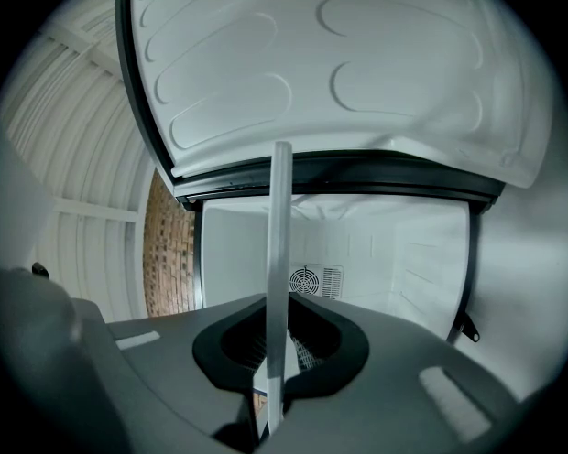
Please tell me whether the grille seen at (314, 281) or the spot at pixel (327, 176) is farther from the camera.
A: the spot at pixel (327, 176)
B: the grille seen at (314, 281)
B
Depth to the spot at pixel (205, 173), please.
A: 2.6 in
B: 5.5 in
B
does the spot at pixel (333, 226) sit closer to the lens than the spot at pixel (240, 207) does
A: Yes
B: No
B
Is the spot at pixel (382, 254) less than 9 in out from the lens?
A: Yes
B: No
B
